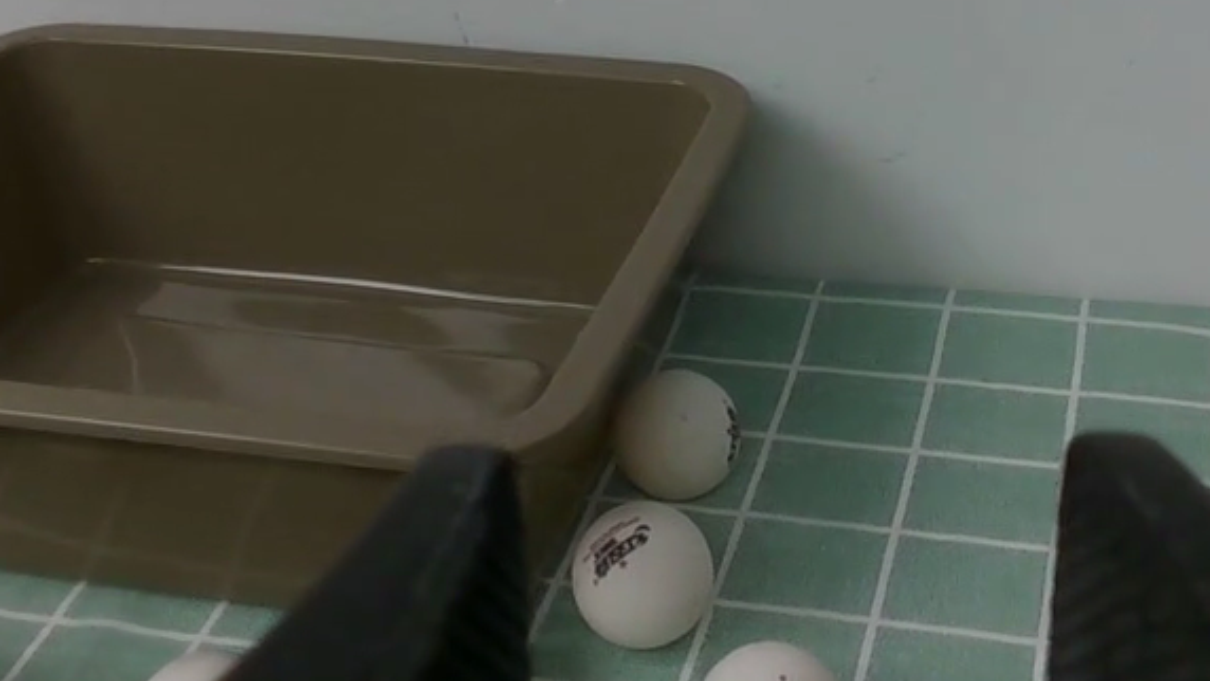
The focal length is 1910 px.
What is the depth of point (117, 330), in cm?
72.1
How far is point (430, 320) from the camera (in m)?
0.711
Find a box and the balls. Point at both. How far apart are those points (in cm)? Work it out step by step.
Box: pixel (70, 407), depth ~ 52.6 cm
Balls: pixel (642, 572), depth ~ 53.3 cm
Gap across the image ~ 16.3 cm
Depth gap = 53.3 - 52.6 = 0.7 cm
Straight-line distance = sqrt(gap across the image**2 + depth gap**2) = sqrt(16.3**2 + 0.7**2) = 16.3 cm
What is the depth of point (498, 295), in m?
0.723
